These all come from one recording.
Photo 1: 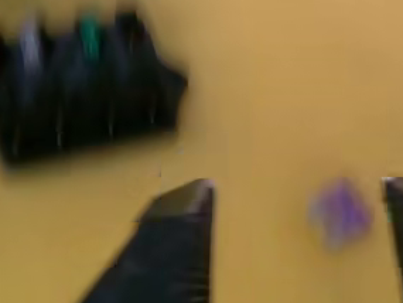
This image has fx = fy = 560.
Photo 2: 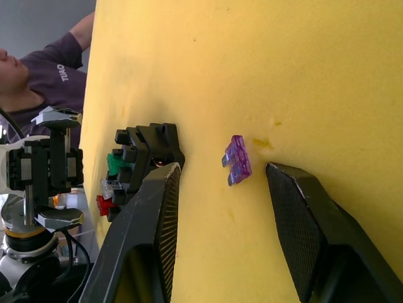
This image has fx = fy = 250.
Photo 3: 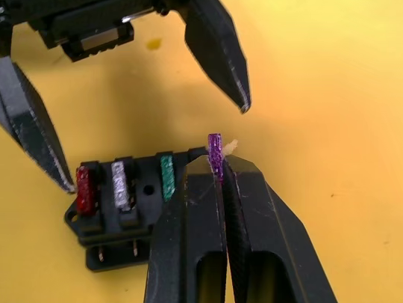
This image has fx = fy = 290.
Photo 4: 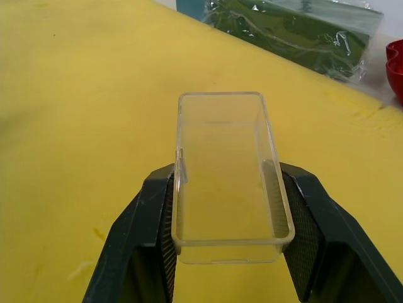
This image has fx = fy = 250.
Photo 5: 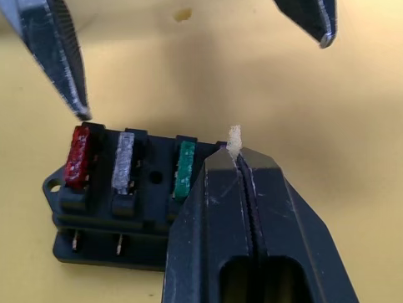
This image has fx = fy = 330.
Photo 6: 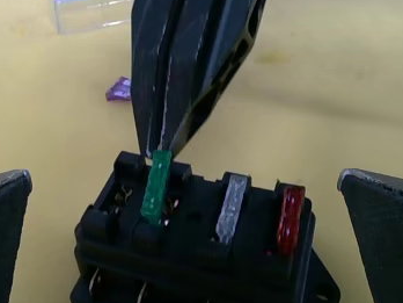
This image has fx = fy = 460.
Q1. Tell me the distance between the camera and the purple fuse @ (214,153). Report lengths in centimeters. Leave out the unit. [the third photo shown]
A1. 9.4

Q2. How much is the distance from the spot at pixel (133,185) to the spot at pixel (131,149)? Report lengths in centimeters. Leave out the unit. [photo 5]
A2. 1.3

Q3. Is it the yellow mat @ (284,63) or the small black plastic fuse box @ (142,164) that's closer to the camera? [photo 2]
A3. yellow mat

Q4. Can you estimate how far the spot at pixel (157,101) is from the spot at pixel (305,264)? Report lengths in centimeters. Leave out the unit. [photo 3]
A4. 13.8

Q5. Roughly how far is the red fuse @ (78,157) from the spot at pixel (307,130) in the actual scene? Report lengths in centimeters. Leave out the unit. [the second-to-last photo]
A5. 10.0

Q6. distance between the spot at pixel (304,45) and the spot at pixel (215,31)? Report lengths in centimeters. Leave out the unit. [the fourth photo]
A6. 12.6

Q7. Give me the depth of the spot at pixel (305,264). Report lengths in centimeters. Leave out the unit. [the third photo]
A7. 6.1

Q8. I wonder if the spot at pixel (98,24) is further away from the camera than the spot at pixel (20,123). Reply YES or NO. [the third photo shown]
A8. YES

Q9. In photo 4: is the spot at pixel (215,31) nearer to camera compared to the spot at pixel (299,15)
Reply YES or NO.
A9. NO

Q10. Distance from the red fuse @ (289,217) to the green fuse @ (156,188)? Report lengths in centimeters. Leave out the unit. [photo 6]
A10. 3.6

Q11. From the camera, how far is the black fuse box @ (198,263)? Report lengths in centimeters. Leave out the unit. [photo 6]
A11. 11.9

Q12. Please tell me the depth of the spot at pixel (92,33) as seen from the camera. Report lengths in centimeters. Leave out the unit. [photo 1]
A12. 20.9

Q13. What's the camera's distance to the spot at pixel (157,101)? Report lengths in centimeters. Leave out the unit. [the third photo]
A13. 17.9

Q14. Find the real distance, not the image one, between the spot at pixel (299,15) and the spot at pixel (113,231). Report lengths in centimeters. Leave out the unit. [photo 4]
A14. 33.5

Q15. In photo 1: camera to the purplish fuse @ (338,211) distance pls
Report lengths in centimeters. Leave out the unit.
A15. 17.6

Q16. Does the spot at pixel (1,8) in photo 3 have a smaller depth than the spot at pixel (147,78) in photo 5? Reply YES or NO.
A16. YES

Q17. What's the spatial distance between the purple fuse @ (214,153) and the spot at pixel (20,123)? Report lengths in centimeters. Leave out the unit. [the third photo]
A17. 7.0

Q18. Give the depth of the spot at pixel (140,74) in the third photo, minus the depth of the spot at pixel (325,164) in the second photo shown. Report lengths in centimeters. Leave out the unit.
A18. 10.7

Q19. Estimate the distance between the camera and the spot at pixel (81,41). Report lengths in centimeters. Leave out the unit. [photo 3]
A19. 13.5

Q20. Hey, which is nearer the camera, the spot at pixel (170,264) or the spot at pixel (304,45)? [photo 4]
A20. spot at pixel (170,264)

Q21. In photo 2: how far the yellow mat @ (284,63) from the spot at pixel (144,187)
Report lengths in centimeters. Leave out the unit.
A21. 6.9

